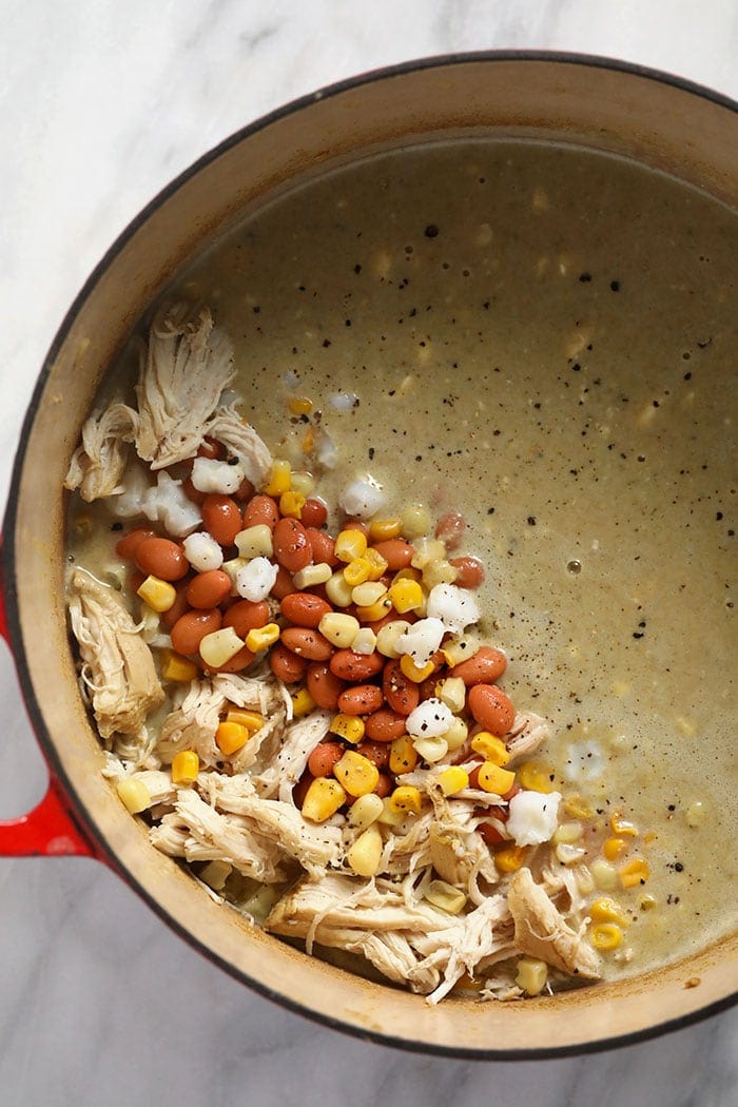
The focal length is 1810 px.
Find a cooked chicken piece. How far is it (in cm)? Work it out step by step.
Location: (113, 658)
Opposite edges: (82, 569), (141, 739)
Size in the image = sqrt((141 - 82)^2 + (739 - 569)^2) = 180 px
Real size ≈ 4.9 cm
Distance from the camera = focal length * real size / size in the image = 1810 * 4.9 / 180 = 49.3 cm
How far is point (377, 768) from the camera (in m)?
0.50
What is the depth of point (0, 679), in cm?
50.5
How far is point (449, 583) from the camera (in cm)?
50.0
